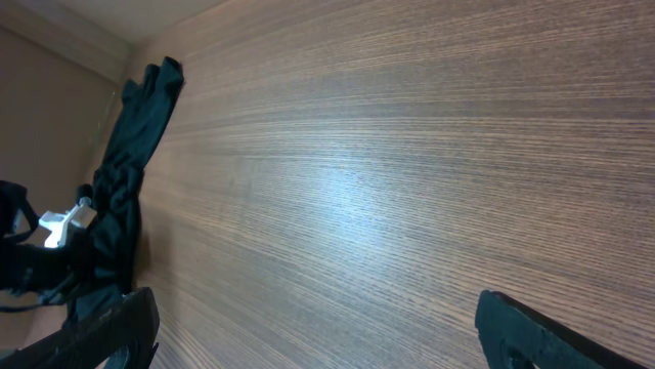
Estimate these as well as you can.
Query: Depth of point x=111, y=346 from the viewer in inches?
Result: 3
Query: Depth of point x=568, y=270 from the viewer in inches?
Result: 8
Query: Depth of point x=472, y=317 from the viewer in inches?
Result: 9
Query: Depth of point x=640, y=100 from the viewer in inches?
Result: 8
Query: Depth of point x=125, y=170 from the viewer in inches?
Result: 25
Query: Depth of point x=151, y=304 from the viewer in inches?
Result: 4
